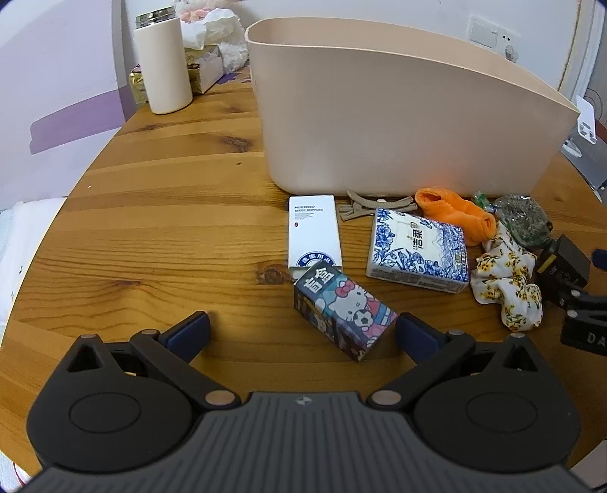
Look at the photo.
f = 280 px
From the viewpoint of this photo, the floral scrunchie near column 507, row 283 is 14.3 centimetres away.
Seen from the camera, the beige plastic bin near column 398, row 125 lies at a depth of 15.4 centimetres.
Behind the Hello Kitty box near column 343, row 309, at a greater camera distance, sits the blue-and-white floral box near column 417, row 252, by 2.5 centimetres.
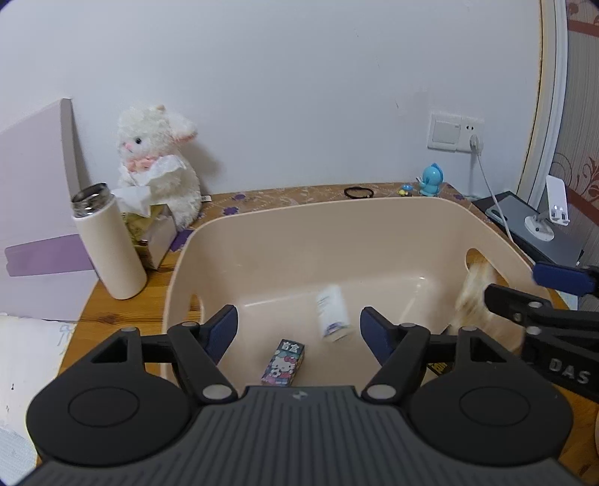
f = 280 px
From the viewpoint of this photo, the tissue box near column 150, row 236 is 36.8 centimetres away.
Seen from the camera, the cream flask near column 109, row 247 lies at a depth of 28.5 centimetres.
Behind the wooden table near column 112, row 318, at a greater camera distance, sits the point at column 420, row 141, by 26.7 centimetres.
